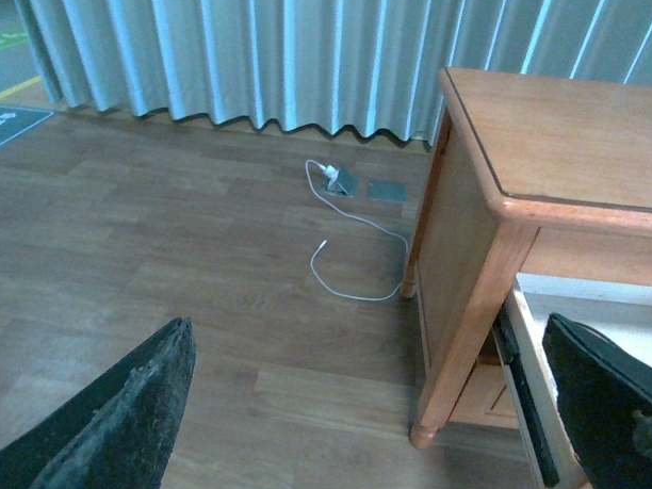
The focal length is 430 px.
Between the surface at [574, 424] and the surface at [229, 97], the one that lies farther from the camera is the surface at [229, 97].
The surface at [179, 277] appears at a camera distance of one hundred one centimetres.
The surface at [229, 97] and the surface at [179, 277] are eighty-eight centimetres apart.
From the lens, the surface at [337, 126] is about one hundred sixty-three centimetres away.
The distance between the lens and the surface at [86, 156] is one hundred forty-five centimetres.
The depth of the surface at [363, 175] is one hundred forty-seven centimetres.
